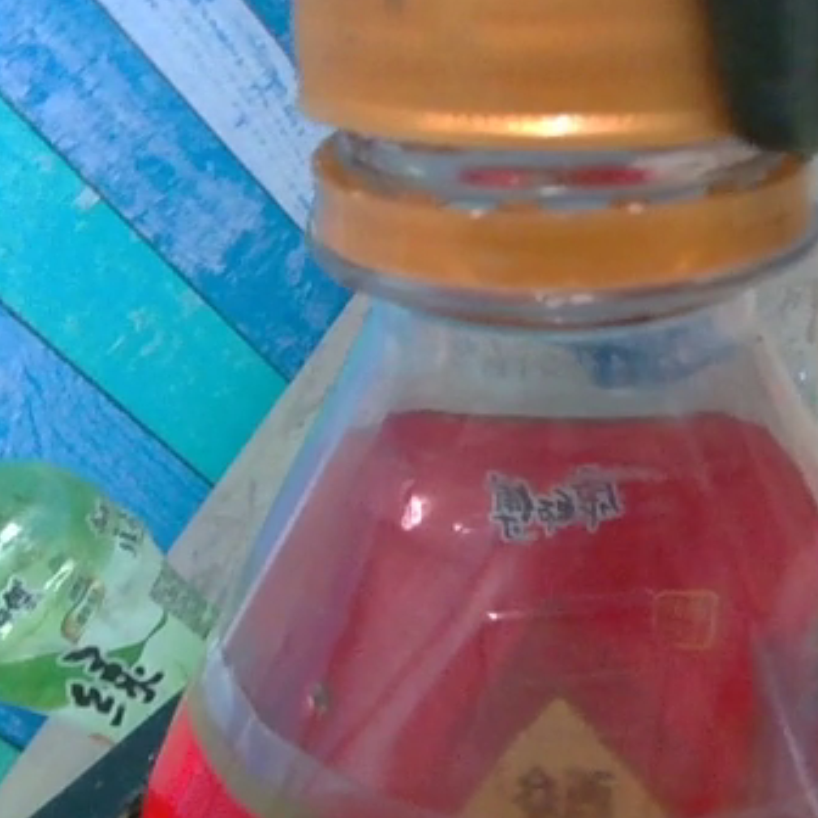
Q: Which sideways direction is toward the green bottle located at 30,585 for the gripper, left or right?
A: left
Q: left or right: which way does the green bottle located at 30,585 go to reach the red bottle located at 551,682?
A: right
Q: To get the red bottle located at 551,682 over to the green bottle located at 30,585, would it have to move closer to the camera or farther from the camera?
A: farther
Q: Approaching the red bottle located at 551,682: gripper down or up in the image?
A: up
